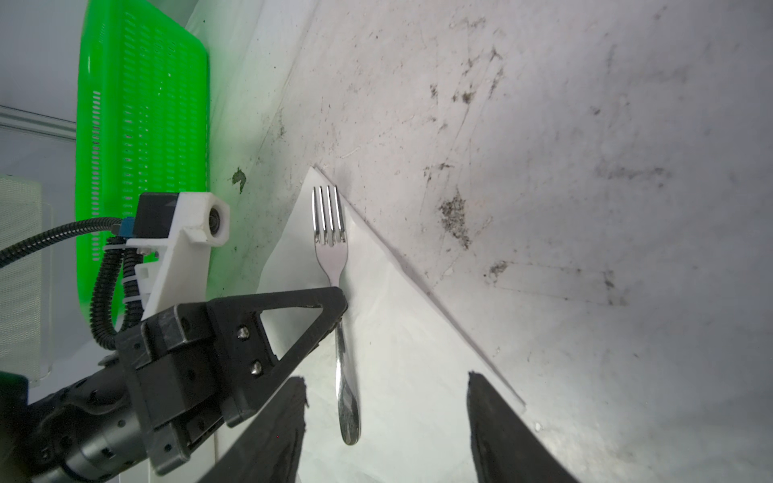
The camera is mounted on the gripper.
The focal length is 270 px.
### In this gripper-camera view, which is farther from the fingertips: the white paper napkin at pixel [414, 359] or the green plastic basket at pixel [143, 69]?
green plastic basket

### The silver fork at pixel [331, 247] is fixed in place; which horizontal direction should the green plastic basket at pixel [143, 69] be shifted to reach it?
right

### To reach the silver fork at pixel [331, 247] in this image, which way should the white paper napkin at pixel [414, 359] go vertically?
up

